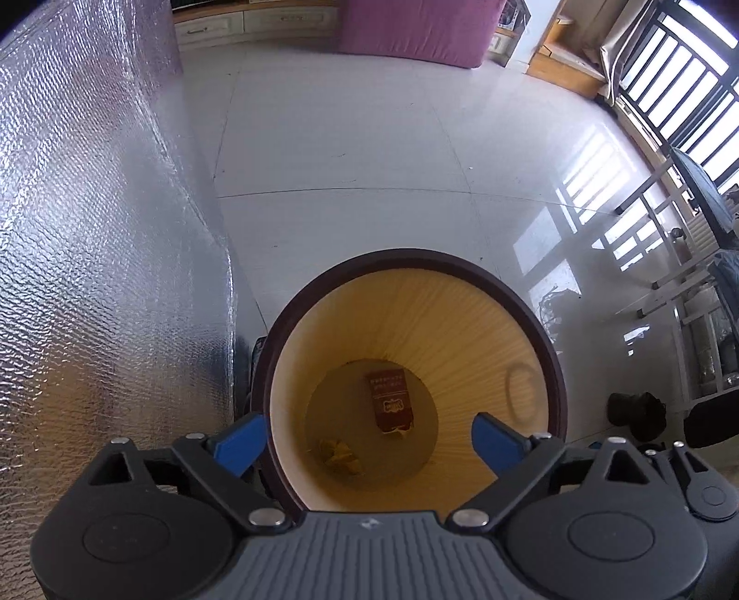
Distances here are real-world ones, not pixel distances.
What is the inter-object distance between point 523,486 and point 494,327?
9.55 inches

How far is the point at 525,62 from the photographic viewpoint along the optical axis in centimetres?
141.2

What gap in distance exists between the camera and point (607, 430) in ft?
2.64

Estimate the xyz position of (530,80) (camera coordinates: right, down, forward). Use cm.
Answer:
(96.2, -152.9, 147.6)

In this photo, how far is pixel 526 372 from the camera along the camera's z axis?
0.929 feet

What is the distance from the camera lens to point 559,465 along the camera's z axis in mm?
79

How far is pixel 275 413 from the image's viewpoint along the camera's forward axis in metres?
0.23

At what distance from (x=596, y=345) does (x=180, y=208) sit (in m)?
1.08

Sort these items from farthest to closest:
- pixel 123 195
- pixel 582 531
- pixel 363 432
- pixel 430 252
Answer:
pixel 363 432 > pixel 430 252 > pixel 123 195 > pixel 582 531

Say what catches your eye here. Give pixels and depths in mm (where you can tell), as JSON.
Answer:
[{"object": "round wooden trash bin", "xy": [462, 333], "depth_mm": 333}, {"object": "dark red rectangular packet", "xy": [390, 401], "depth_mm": 469}, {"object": "crumpled yellowish wrapper", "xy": [339, 456], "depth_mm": 446}, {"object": "glossy white tiled floor", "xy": [369, 138], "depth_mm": 1015}, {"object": "barred window", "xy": [683, 78]}]

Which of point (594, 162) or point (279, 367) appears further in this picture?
point (594, 162)

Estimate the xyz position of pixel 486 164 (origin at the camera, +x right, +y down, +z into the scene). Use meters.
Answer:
(0.412, -0.603, 1.067)

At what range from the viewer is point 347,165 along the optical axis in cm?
95.8

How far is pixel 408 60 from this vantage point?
4.197 ft

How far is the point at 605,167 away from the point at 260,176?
5.229 feet

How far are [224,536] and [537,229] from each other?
1177mm

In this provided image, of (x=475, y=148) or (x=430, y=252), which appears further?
(x=475, y=148)

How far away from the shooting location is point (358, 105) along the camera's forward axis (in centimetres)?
107.6
